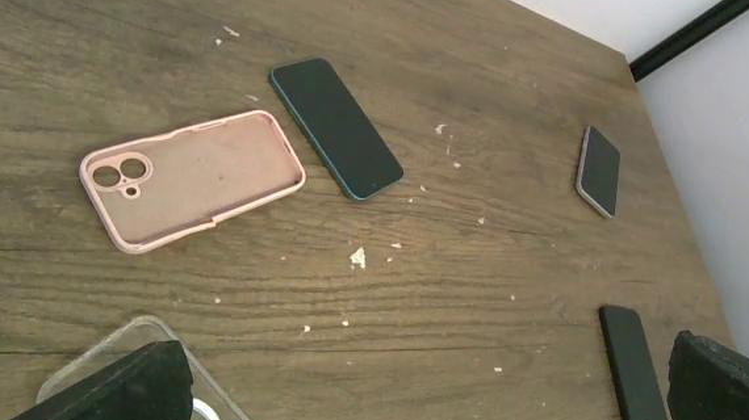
Q: The black phone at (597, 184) would fall on which page of a book spread, right or left, if the image is printed as-is?
A: right
Q: Which side of the black phone would you tap to send it toward the middle of the picture, right or left?
A: right
